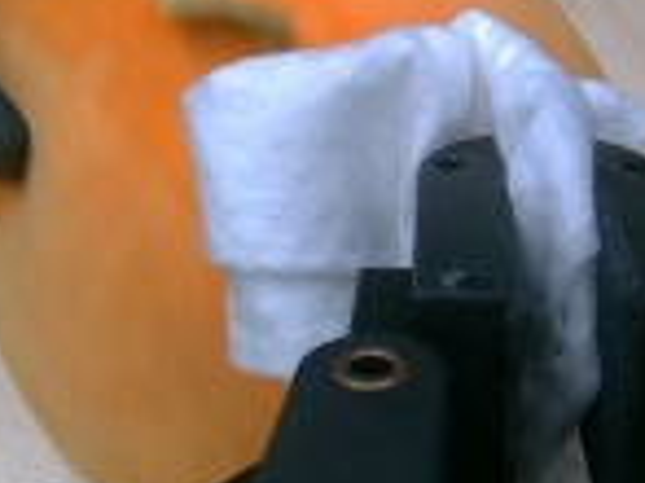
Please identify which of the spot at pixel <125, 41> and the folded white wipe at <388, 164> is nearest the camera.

folded white wipe at <388, 164>

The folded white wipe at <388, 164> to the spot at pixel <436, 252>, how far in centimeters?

2.0

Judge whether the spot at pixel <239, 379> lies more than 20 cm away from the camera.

No.

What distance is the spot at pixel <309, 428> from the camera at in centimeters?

6.3

